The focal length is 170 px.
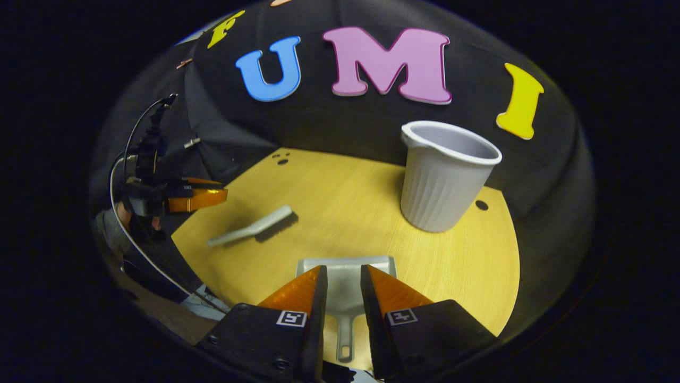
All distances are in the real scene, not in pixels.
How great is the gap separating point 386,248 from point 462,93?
20.05 inches

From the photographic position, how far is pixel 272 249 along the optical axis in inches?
15.46

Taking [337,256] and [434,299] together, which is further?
[337,256]

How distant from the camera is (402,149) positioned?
1.816 ft

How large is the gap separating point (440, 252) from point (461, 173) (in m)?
0.23

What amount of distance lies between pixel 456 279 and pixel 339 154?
66.5 centimetres

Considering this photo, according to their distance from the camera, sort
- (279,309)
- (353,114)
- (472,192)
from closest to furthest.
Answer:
(279,309) → (472,192) → (353,114)

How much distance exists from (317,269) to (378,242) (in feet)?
0.91

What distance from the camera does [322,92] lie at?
0.46m

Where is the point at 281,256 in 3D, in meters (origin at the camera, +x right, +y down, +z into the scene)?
(-0.147, 0.170, 0.376)

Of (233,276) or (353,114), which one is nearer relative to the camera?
(233,276)

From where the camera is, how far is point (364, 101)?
1.459ft

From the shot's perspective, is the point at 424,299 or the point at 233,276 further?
the point at 233,276

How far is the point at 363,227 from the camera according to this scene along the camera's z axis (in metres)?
0.43

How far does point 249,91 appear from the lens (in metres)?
0.50

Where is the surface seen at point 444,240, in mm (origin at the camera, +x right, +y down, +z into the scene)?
(267, 131, 365)

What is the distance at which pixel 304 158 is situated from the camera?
2.511 feet

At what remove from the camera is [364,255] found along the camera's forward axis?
1.211 feet

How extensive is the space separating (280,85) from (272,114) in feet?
0.56

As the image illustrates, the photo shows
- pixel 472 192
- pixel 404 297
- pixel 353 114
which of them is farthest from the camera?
pixel 353 114

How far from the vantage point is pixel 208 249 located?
0.39m

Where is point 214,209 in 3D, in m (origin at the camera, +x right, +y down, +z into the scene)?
(-0.497, 0.060, 0.530)

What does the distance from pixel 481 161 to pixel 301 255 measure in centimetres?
43.0
